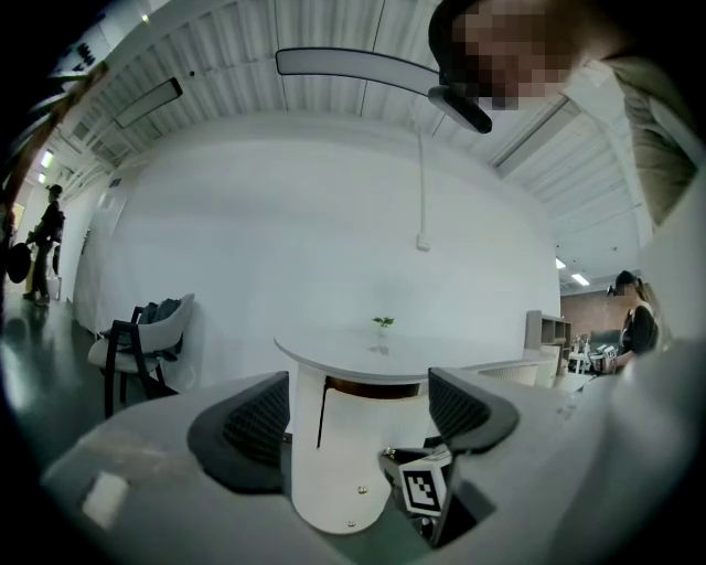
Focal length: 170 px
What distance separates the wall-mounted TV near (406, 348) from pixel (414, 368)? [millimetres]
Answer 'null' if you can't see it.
null
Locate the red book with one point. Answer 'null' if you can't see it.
null
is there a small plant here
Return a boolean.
True
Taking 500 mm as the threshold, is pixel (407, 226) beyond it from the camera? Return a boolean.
True
